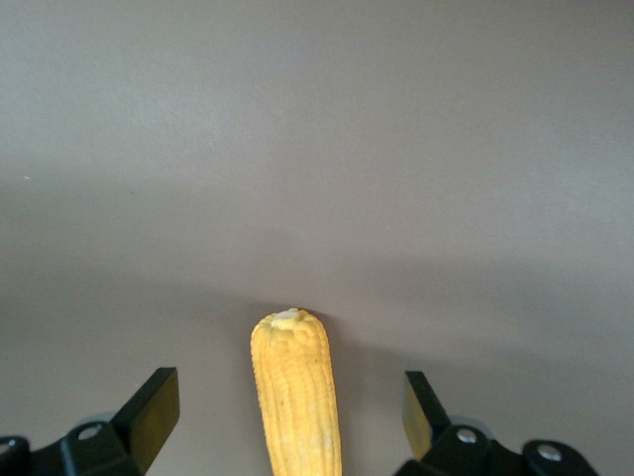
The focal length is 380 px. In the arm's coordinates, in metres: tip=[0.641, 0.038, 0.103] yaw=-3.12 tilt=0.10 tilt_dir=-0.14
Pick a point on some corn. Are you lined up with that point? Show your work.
Corn: pixel (289, 341)
Spot straight below the gripper: (314, 321)
Offset right in the picture ≈ -0.013 m
Offset up in the picture ≈ -0.010 m
Picture right, in the arm's axes = (cos(yaw), sin(yaw)) = (cos(-3.12), sin(-3.12)) = (-1.000, -0.022)
Picture up, in the arm's axes = (-sin(yaw), cos(yaw)) = (0.022, -1.000)
Move = offset right · picture right + offset up · picture up = -0.013 · (-1.000, -0.022) + (-0.010) · (0.022, -1.000) = (0.013, 0.010) m
New position = tip + move = (0.641, 0.038) + (0.013, 0.010) = (0.654, 0.048) m
Distance to move = √(0.013² + 0.010²) = 0.016 m
Lined up (within 0.02 m)? 0.016 < 0.02, so yes
